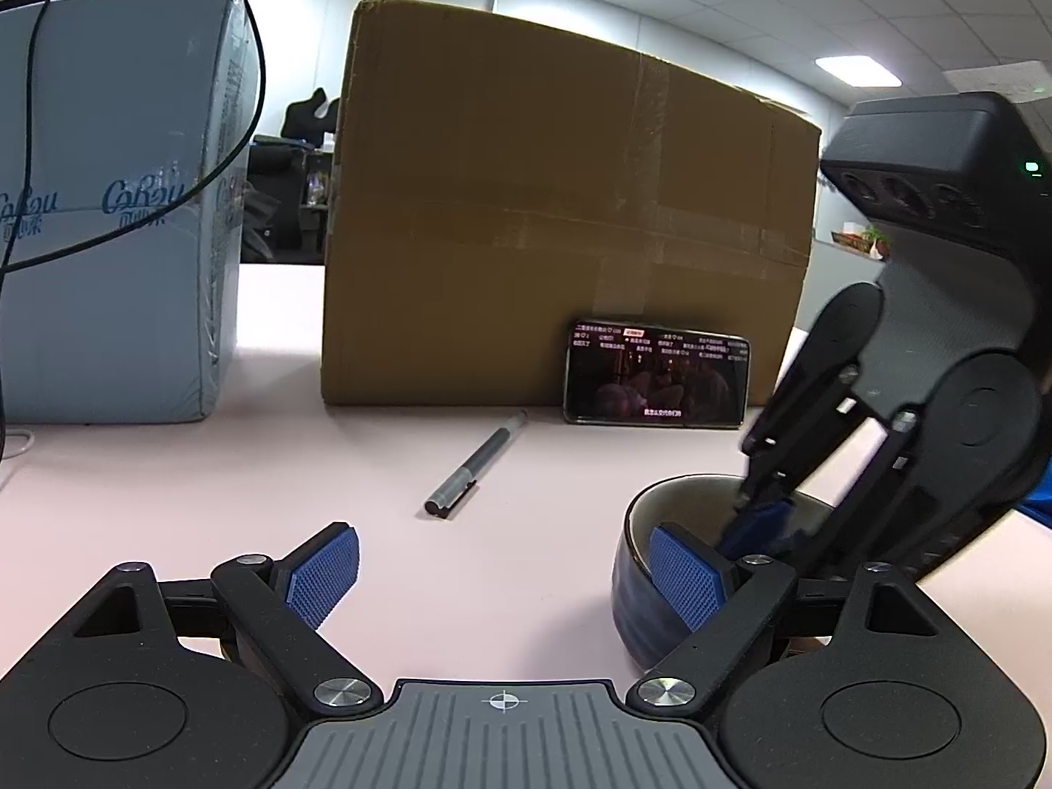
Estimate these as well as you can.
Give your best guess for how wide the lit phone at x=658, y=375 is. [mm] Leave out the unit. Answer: 75
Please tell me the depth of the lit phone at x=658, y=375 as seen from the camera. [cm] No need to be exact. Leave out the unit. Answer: 41
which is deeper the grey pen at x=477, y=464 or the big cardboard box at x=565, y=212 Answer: big cardboard box
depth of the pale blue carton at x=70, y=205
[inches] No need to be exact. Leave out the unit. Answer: 9
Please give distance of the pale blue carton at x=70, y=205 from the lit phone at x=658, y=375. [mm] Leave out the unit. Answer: 418
